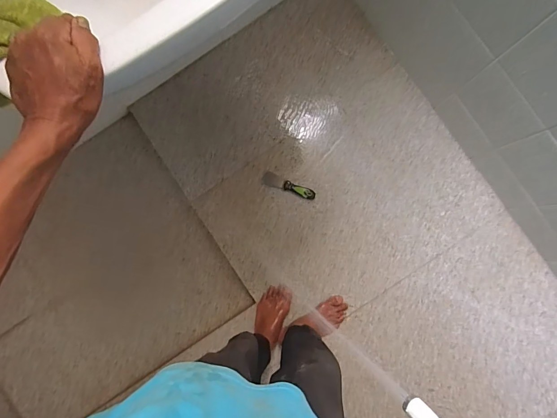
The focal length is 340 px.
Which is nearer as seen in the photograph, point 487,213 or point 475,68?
point 475,68

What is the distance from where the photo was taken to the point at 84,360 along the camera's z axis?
1.178m

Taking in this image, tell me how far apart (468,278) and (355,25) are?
0.911 metres

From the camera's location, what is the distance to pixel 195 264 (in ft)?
3.843

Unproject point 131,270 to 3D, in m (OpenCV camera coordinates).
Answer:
(-0.515, 0.215, 1.202)

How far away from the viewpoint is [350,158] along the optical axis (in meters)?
1.153

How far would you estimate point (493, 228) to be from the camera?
1109mm

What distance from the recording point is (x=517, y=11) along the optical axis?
27.44 inches

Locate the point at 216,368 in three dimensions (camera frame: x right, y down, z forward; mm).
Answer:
(-90, 231, 496)

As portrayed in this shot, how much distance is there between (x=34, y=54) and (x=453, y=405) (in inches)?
52.36

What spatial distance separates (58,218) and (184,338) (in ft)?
2.000

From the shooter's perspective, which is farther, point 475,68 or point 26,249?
point 26,249

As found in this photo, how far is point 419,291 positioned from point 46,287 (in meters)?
1.272

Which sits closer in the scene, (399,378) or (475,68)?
(475,68)

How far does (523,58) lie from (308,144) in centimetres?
61.0

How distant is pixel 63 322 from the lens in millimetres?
1196

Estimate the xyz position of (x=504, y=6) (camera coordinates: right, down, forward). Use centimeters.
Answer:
(47.6, -42.5, 72.1)

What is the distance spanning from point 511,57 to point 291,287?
2.757 ft

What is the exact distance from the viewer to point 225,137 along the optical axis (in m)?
1.160

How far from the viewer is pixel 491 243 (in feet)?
3.647

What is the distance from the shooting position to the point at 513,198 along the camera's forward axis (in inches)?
41.44
